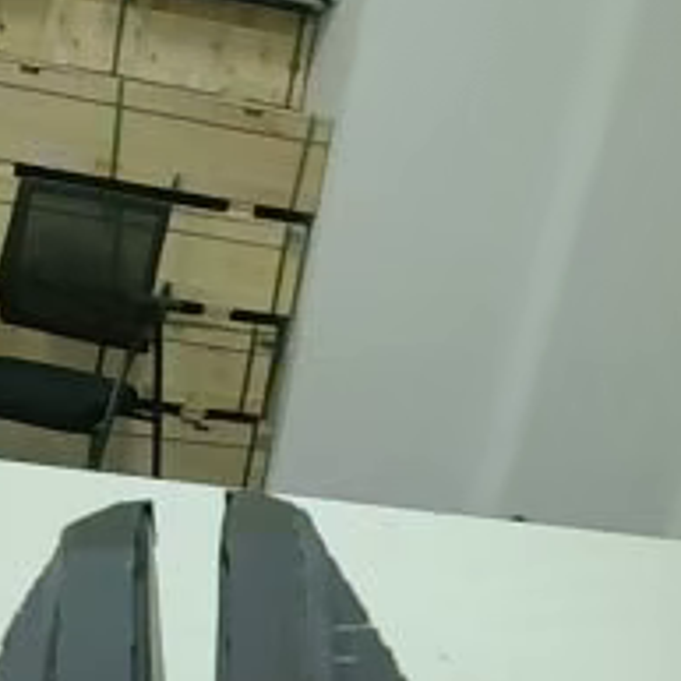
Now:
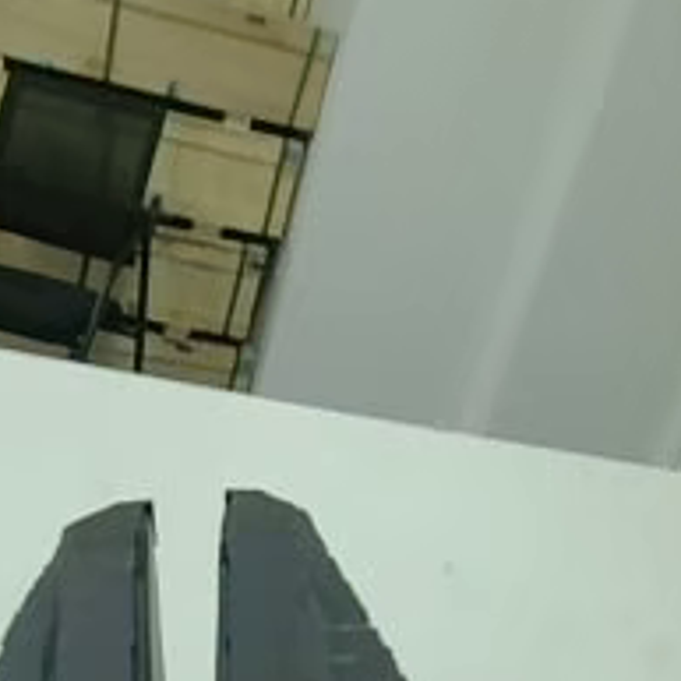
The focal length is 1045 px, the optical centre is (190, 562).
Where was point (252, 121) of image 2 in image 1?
[255, 208]
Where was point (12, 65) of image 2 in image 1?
[23, 170]
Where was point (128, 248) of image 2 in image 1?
[142, 336]
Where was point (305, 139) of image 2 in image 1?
[307, 221]
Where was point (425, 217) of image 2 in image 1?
[428, 288]
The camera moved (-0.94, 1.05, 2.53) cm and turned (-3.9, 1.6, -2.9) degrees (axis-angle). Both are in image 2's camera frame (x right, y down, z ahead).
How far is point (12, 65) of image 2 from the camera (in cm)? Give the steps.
Match in image 1: (23, 170)
Lens distortion: small
Without the rotation = (23, 170) rotated by (3.9, -1.6, 2.9) degrees = (10, 75)
Parallax in y = 75 - 65 = 10 px
Pixels from centre = 75 - 562 = -487 px
Depth = (focal length * move down - pixels from centre * move ahead) / parallax = (1045 * 1.05 - (-487) * 2.53) / 10 = (1097.25 - (-1232.11)) / 10 = 2329.36 / 10 = 232.9 cm
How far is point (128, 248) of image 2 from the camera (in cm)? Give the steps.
Match in image 1: (142, 336)
Lens distortion: small
Without the rotation = (142, 336) rotated by (3.9, -1.6, 2.9) degrees = (125, 257)
Parallax in y = 257 - 248 = 9 px, too small to triangulate
Estimated depth ≈ 225.2 cm
